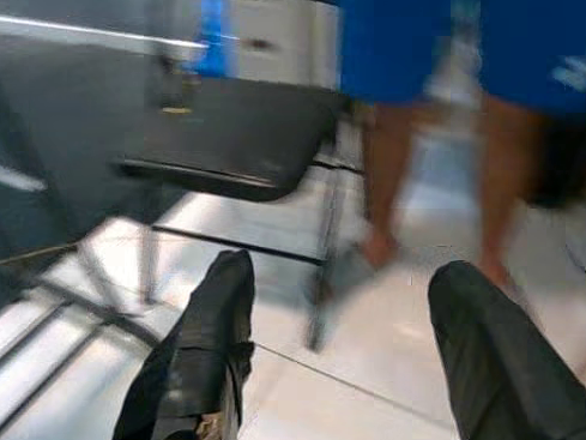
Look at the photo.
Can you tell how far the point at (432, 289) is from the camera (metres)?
0.10 metres.
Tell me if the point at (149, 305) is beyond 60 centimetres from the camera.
Yes.
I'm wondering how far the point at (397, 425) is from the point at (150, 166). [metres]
0.62 metres.
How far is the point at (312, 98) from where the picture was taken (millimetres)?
949 millimetres.
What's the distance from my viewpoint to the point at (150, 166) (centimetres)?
82 centimetres.
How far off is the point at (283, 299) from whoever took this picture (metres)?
1.07 metres.
